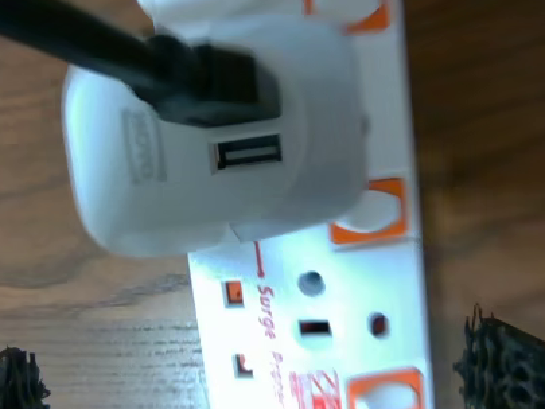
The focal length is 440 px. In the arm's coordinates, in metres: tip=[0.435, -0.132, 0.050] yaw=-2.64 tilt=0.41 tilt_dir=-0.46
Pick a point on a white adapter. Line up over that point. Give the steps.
White adapter: pixel (183, 187)
Spot straight below the gripper: (266, 316)
Gap right in the picture ≈ -0.012 m
Gap up in the picture ≈ 0.041 m
Picture right, in the arm's axes = (cos(yaw), sin(yaw)) = (cos(-2.64), sin(-2.64)) = (-0.877, -0.481)
Picture up, in the arm's axes = (-sin(yaw), cos(yaw)) = (0.481, -0.877)
Move = gap right * picture right + gap up * picture up = -0.012 * (-0.877, -0.481) + 0.041 * (0.481, -0.877) = (0.030, -0.030) m
Goal = tip + move = (0.435, -0.132) + (0.030, -0.030) = (0.465, -0.162) m
Distance to move = sqrt(0.030^2 + (-0.030)^2) = 0.042 m
Lined up before the move (within 0.02 m)? 0.042 >= 0.02, so no
